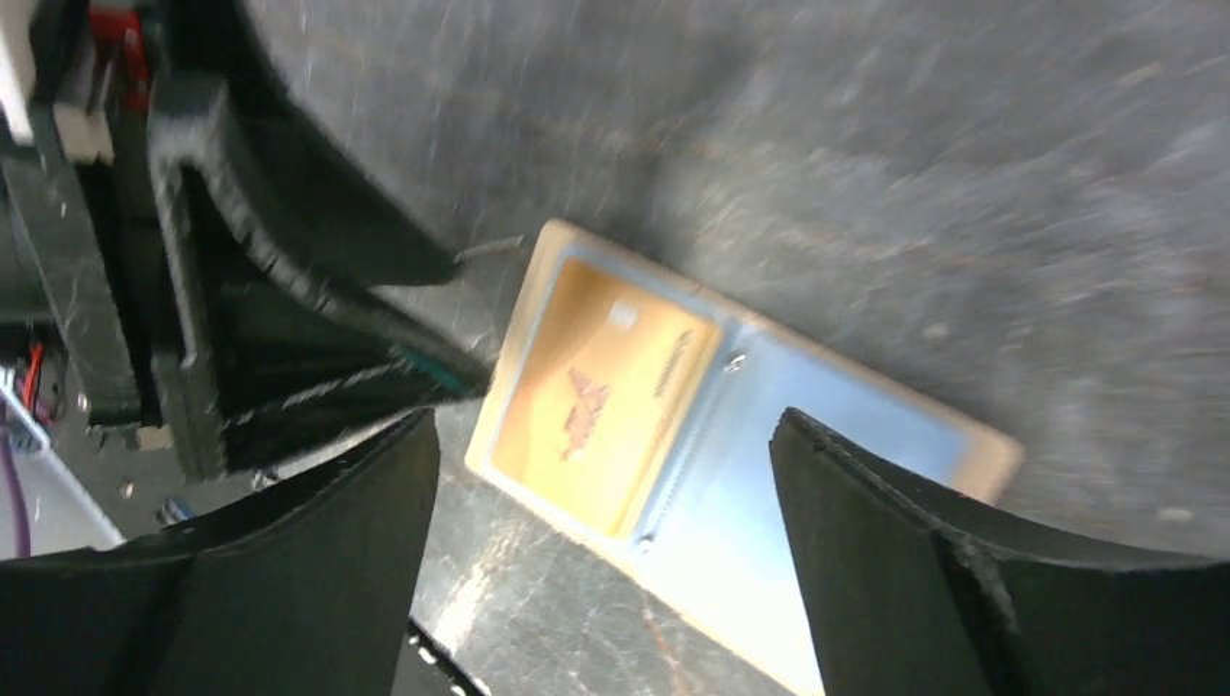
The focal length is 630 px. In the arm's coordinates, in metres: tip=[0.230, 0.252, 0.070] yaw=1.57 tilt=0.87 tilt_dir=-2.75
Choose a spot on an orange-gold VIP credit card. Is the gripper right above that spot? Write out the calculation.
Orange-gold VIP credit card: at (621, 348)
Going straight down, the gripper lands at: (680, 385)
Error right in the picture ≈ -0.020 m
Error up in the picture ≈ 0.011 m
Picture right, in the arm's axes = (cos(yaw), sin(yaw)) = (cos(1.57), sin(1.57)) = (0.001, 1.000)
Picture up, in the arm's axes = (-sin(yaw), cos(yaw)) = (-1.000, 0.001)
Move = error right * picture right + error up * picture up = -0.020 * (0.001, 1.000) + 0.011 * (-1.000, 0.001) = (-0.011, -0.020) m
New position = tip + move = (0.230, 0.252) + (-0.011, -0.020) = (0.219, 0.232) m
Distance to move = sqrt((-0.011)^2 + (-0.020)^2) = 0.023 m
Lined up (within 0.02 m)? 0.023 >= 0.02, so no
